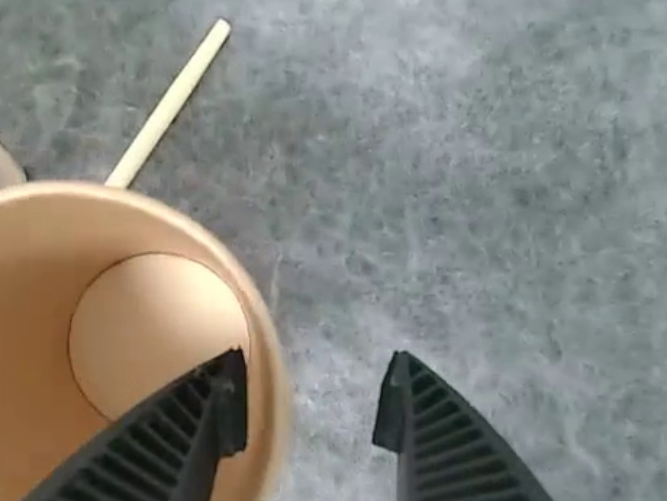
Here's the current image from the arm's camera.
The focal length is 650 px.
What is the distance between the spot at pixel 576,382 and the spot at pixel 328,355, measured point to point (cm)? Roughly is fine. 7 centimetres
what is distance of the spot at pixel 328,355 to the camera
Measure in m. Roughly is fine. 0.19 metres
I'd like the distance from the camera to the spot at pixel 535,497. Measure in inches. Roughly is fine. 4 inches
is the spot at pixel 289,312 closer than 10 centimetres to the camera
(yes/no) No
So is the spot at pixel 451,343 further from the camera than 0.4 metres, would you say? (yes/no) No
